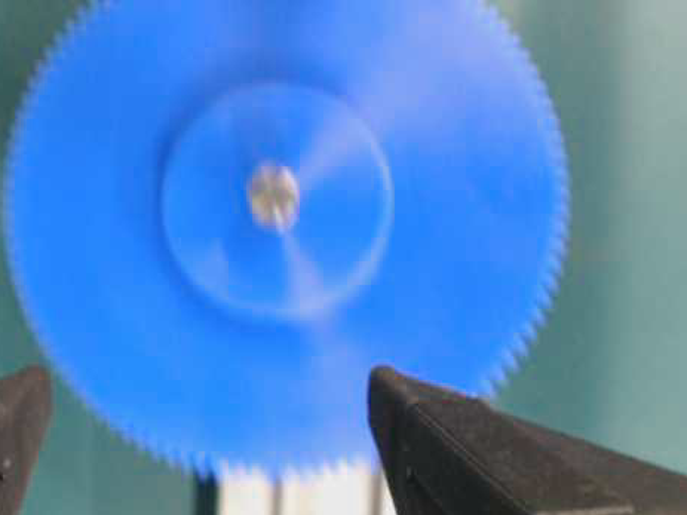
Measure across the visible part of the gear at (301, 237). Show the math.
Real size ≈ 15.2 cm
Opposite edges: (8, 237), (564, 237)
Size in the image = 564 - 8 = 556 px
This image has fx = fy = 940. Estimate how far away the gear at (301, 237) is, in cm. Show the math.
Depth = focal length · real size / size in the image = 940 · 15.2 / 556 = 25.7 cm
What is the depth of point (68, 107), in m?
0.258
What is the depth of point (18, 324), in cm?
31.4
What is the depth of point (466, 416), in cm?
13.2
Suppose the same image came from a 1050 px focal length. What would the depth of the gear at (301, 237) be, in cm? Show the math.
Depth = focal length · real size / size in the image = 1050 · 15.2 / 556 = 28.7 cm
